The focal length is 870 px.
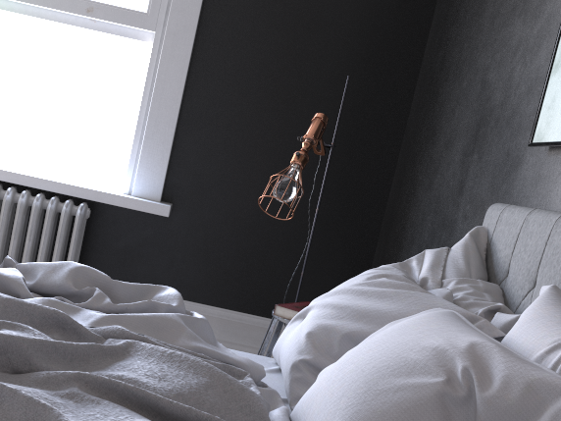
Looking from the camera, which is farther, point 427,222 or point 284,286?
point 284,286

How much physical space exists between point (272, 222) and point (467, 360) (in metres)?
3.81

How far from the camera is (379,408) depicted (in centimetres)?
176

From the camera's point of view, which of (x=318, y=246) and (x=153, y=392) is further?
(x=318, y=246)

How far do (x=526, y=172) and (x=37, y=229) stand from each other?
2957 millimetres

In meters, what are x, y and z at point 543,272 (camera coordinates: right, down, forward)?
(0.74, 0.18, 2.54)

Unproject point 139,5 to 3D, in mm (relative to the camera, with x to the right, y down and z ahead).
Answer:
(-849, -1228, 5285)

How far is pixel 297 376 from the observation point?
8.11ft

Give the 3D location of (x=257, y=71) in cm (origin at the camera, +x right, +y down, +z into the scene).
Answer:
(-15, -85, 545)

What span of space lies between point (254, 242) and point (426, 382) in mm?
3798

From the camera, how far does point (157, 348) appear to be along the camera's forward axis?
2.14 m

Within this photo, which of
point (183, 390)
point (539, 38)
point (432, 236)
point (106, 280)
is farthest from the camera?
point (432, 236)

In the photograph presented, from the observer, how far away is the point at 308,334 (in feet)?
8.42

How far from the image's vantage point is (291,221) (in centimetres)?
553

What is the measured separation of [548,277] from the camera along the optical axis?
2489mm

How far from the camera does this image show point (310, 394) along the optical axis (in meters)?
2.05

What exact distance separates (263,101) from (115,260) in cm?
136

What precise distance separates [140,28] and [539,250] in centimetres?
332

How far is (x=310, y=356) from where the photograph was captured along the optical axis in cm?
249

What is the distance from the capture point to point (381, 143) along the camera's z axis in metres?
5.54

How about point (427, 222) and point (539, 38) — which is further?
point (427, 222)

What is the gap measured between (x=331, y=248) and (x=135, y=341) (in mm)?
3423

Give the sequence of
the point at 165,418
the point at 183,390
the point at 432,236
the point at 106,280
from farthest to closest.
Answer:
the point at 432,236
the point at 106,280
the point at 183,390
the point at 165,418
